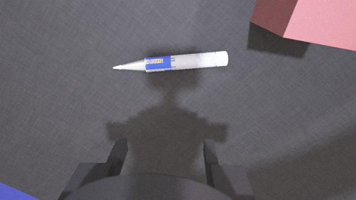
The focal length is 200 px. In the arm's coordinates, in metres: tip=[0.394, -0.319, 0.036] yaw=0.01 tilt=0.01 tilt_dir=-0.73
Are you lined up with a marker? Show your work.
Marker: pixel (178, 62)
Spot straight below the gripper: (171, 82)
Gap right in the picture ≈ 0.007 m
Gap up in the picture ≈ 0.026 m
Picture right, in the arm's axes = (cos(yaw), sin(yaw)) = (cos(0.01), sin(0.01)) = (1.000, 0.010)
Picture up, in the arm's axes = (-sin(yaw), cos(yaw)) = (-0.010, 1.000)
Move = gap right × picture right + gap up × picture up = 0.007 × (1.000, 0.010) + 0.026 × (-0.010, 1.000) = (0.007, 0.026) m
New position = tip + move = (0.394, -0.319) + (0.007, 0.026) = (0.401, -0.293) m
Length of the move = √(0.007² + 0.026²) = 0.027 m
Lined up (within 0.02 m)? 0.027 ≥ 0.02, so no
